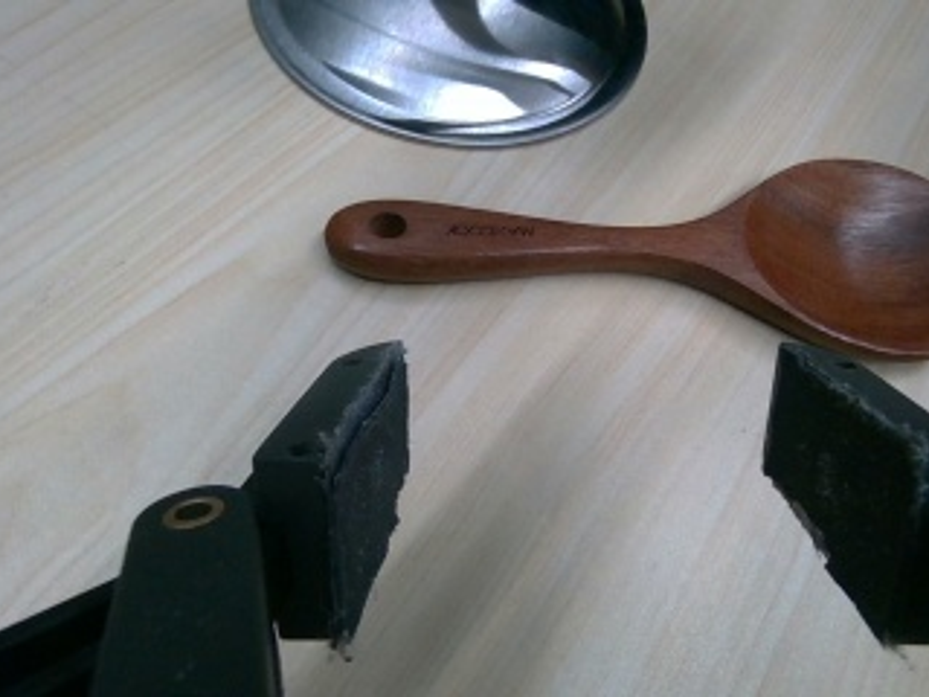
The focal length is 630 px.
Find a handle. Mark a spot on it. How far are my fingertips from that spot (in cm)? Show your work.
Where the fingertips would meet: at (588, 390), depth ≈ 11.4 cm
Handle: at (396, 239), depth ≈ 17.5 cm
Ahead = object depth - fingertip depth = 17.5 - 11.4 = 6.1 cm
Right of the fingertips ≈ -4.8 cm
Down from the fingertips ≈ -3.8 cm
Straight-line distance = √(ahead² + right² + down²) = √(6.1² + (-4.8)² + (-3.8)²) = 8.6 cm
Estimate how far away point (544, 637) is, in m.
0.15
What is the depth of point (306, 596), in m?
0.07
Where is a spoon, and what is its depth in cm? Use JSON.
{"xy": [843, 254], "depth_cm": 20.9}
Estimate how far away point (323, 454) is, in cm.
7.0
